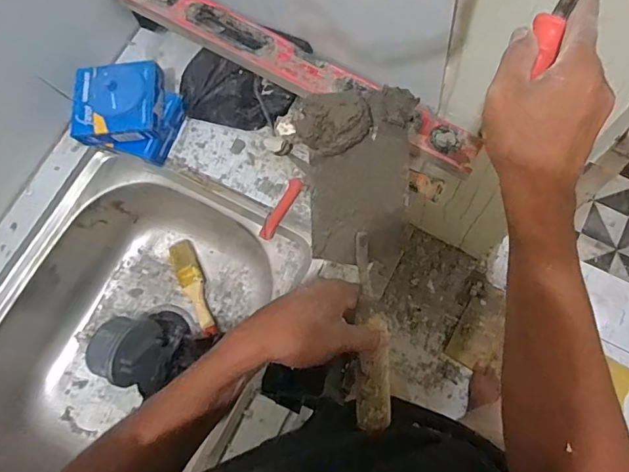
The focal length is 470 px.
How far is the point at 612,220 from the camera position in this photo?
143.7cm

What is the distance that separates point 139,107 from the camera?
2.231 feet

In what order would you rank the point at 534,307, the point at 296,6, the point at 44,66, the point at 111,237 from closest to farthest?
the point at 534,307, the point at 296,6, the point at 44,66, the point at 111,237

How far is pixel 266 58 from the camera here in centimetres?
66.9

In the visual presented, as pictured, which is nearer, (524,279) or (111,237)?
(524,279)

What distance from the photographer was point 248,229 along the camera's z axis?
0.691 m

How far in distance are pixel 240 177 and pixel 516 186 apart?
0.476 meters

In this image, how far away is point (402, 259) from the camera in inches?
57.97

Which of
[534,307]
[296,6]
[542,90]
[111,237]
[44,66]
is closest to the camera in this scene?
[542,90]

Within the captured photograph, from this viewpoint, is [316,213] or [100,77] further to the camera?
[100,77]

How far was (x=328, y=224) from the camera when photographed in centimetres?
45.7

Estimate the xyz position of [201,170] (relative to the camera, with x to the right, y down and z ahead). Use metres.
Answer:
(-0.160, -0.099, 0.719)

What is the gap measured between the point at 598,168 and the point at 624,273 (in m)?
0.491

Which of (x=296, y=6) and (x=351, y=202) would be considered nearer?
(x=351, y=202)

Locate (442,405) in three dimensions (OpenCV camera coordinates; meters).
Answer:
(0.381, 0.494, 1.381)

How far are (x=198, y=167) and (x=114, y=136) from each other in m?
0.114

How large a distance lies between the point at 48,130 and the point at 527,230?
720 mm

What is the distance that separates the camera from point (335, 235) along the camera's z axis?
46.5 cm

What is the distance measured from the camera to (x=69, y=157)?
77.0 cm

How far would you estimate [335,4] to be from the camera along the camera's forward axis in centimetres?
59.4

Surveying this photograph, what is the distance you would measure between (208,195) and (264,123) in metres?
0.133

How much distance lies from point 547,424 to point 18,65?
0.752 meters

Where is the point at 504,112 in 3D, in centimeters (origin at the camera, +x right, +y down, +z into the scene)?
(12.6, -8.2, 29.2)
